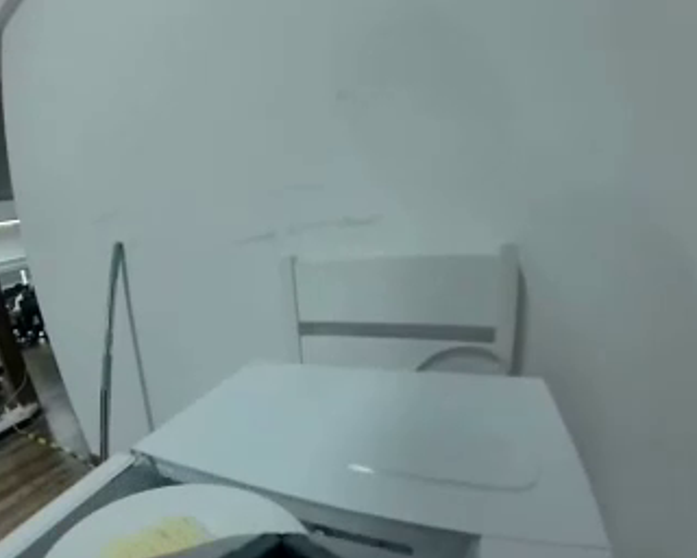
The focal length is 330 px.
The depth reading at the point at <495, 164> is 17.9 inches.
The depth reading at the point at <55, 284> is 34.7 inches.
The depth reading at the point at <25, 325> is 104.9 inches.
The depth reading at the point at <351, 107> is 20.1 inches.
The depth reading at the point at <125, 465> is 9.8 inches.
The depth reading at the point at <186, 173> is 24.8 inches.
